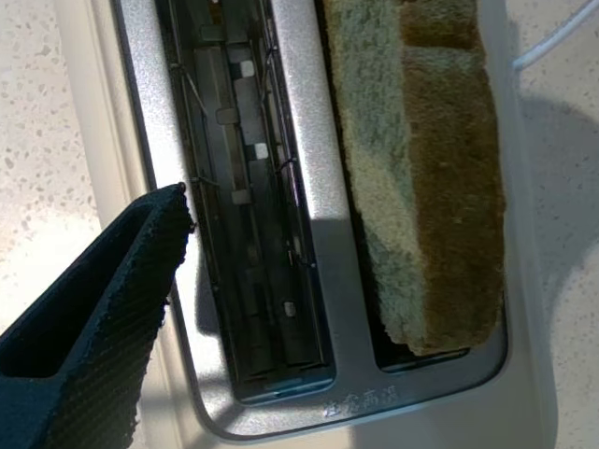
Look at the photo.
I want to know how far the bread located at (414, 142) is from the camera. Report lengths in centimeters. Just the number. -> 9.7
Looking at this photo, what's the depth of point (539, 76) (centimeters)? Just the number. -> 33.0
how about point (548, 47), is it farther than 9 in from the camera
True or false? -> true
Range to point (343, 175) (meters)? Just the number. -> 0.170
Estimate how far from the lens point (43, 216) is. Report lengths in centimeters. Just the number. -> 31.8
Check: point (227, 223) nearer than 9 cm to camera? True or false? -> false
